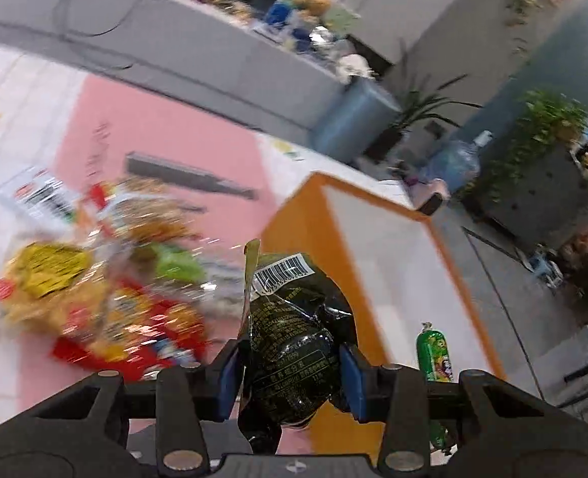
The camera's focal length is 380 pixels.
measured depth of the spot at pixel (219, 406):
9.4 centimeters.
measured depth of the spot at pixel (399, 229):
51.9 centimeters.
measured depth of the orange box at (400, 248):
53.0 centimeters.
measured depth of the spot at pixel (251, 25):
141.1 centimeters.
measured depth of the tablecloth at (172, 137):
47.7 centimeters.
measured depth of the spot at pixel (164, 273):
29.8 centimeters.
